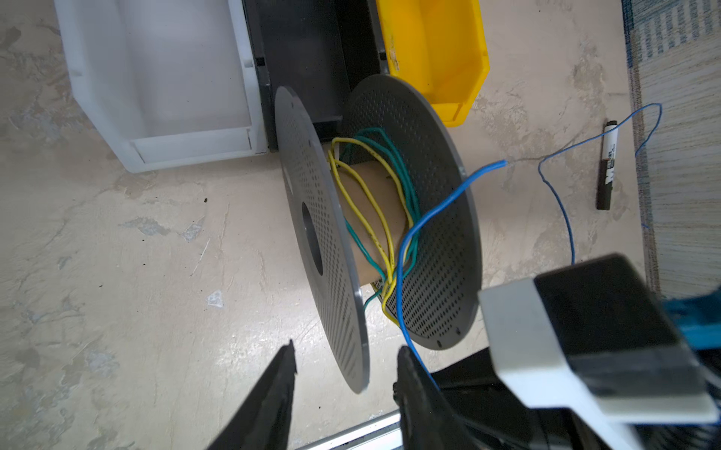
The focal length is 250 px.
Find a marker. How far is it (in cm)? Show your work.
Pixel: (609, 139)
Endpoints: (603, 210), (611, 121)
Size in pixels = √((611 - 603)² + (210 - 121)²) = 89 px
Actual size ≈ 14.8 cm
Distance = focal length × actual size / size in pixels = 250 × 14.8 / 89 = 41.6 cm
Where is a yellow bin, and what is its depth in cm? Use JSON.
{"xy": [436, 52], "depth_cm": 32.7}
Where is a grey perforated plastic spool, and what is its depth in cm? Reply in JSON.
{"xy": [351, 352], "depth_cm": 13.6}
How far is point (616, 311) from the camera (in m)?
0.071
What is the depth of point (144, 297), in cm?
24.9
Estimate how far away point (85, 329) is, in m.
0.236
